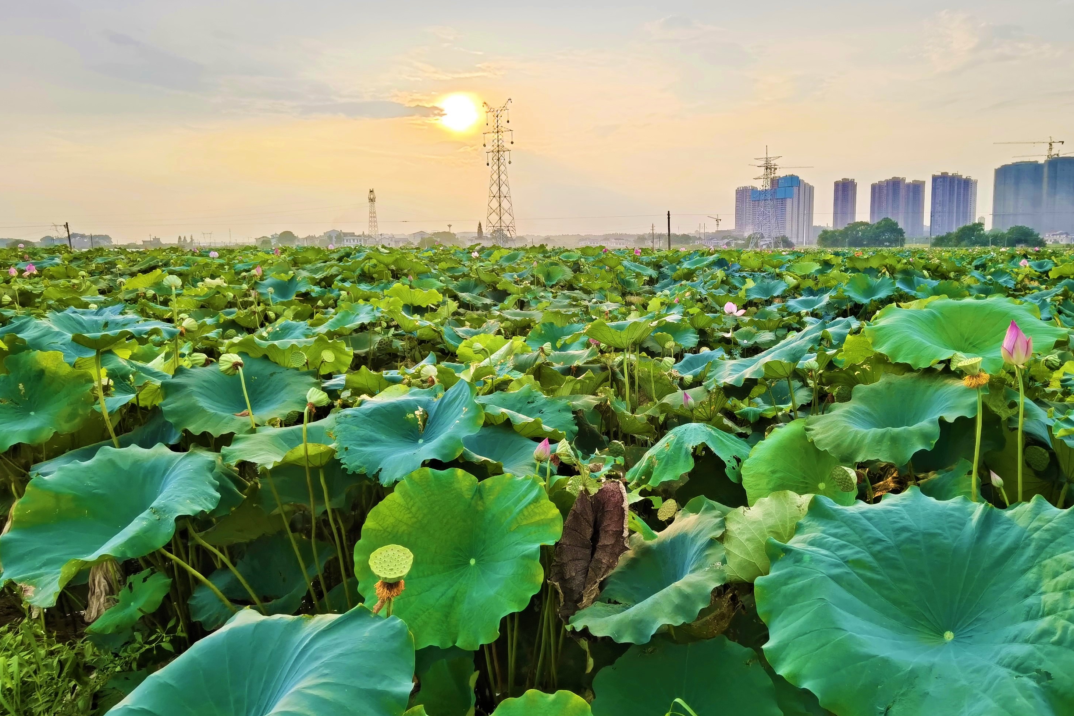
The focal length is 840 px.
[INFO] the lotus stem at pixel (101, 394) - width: 0.01 m
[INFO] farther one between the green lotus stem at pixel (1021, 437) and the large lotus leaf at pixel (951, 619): The green lotus stem
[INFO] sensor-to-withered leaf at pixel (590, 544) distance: 1.54 m
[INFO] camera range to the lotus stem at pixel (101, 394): 2.29 m
